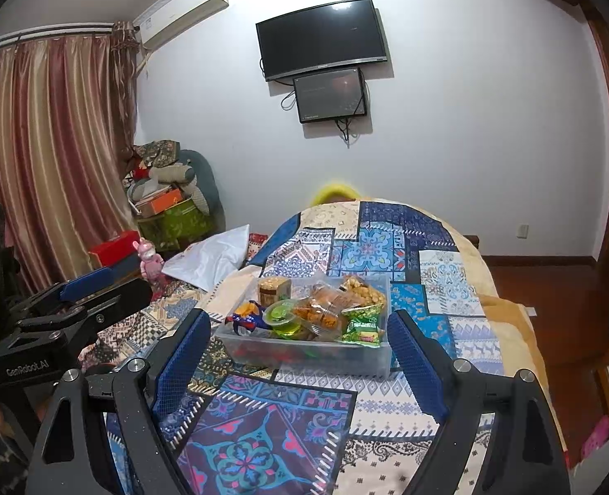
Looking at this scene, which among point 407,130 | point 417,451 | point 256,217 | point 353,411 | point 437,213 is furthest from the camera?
point 256,217

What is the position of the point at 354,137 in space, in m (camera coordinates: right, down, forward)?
(0.293, -0.639, 1.363)

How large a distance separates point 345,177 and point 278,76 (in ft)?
2.437

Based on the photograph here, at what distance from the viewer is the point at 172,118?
167.6 cm

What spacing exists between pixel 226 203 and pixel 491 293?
178.5cm

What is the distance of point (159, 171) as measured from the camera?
1.632m

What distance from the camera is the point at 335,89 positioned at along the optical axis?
119.2 centimetres

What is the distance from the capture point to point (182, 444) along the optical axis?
0.766 ft

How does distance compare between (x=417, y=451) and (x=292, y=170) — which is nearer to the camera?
(x=417, y=451)

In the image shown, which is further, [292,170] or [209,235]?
[209,235]

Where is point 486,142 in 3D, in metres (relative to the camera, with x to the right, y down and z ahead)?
(1.045, -0.595, 1.090)

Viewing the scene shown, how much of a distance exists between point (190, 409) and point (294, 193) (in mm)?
1494

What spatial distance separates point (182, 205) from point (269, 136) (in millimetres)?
756

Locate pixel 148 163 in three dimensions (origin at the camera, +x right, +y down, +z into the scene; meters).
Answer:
(-1.252, -0.675, 1.693)

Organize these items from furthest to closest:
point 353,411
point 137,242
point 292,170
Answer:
point 292,170
point 137,242
point 353,411

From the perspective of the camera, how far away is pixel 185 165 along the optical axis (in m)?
1.638

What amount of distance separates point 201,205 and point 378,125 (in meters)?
1.282

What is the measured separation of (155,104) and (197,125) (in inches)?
22.31

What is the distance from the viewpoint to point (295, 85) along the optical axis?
1245mm

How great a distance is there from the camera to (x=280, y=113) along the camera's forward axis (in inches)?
56.37

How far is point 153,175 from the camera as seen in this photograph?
5.319ft

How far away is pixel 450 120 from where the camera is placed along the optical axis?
112.1cm

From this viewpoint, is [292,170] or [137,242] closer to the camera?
[137,242]
